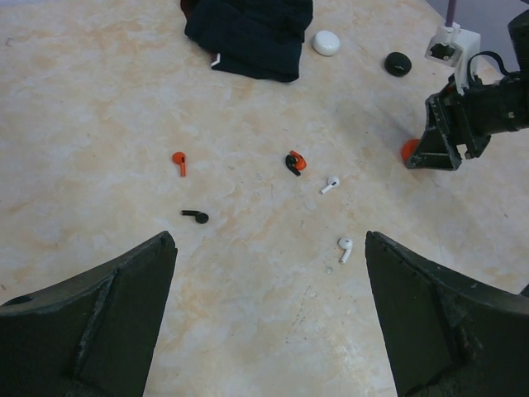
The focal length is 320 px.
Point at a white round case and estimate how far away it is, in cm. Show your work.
Location: (326, 43)
Opposite edges: (316, 33), (335, 52)
Apparent span = sqrt((335 - 316)^2 + (52 - 33)^2) = 27 px
Actual span ≈ 4.7 cm
Distance from the camera = focal length * actual span / apparent span = 320 * 4.7 / 27 = 55.7 cm
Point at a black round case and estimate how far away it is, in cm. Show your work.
Location: (397, 64)
Opposite edges: (384, 64), (411, 64)
Apparent span = 411 - 384 = 27 px
Actual span ≈ 4.8 cm
Distance from the camera = focal length * actual span / apparent span = 320 * 4.8 / 27 = 56.9 cm
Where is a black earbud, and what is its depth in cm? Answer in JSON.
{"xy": [196, 216], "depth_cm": 37.1}
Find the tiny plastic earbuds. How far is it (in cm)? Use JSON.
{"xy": [330, 184], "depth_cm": 42.9}
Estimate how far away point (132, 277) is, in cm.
10.2
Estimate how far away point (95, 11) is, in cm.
48.3
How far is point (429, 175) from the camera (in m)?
0.49
